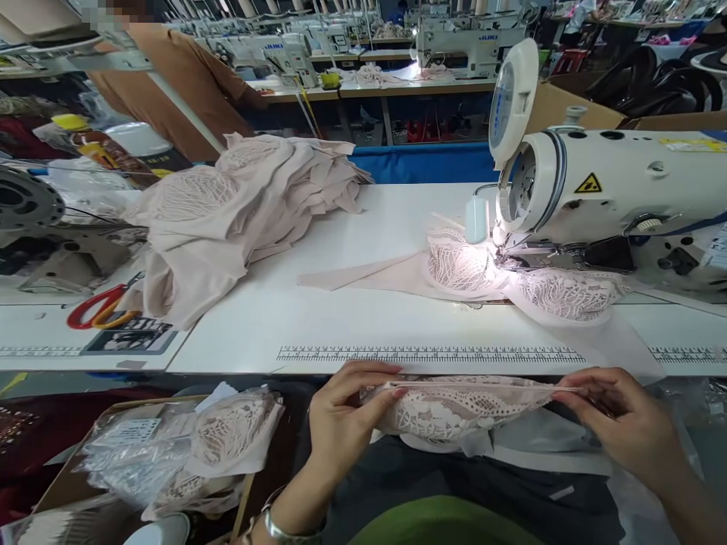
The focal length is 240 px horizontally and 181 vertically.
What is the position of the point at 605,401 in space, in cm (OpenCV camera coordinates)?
(24.7, 17.7, 19.6)

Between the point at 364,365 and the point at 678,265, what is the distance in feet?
1.509

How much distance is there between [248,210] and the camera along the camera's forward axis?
0.394m

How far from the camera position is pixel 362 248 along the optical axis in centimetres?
44.1

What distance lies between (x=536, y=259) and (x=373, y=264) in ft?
0.927

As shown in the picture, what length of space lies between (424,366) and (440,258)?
21.5 cm

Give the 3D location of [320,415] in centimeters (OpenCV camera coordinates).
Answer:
(-3.6, 17.5, 23.4)

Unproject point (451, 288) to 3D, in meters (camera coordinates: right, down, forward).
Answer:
(0.136, 0.032, 0.346)

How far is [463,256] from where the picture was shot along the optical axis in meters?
0.352

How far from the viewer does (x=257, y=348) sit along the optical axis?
0.361m

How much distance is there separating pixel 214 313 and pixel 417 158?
0.754 meters

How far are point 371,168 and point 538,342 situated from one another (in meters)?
0.792

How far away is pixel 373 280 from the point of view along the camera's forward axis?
1.293 ft

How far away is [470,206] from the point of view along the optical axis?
277 mm

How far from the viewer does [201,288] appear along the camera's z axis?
17.18 inches

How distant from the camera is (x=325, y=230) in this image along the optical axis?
0.497 metres

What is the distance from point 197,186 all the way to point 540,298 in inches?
20.11

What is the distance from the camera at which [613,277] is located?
275mm
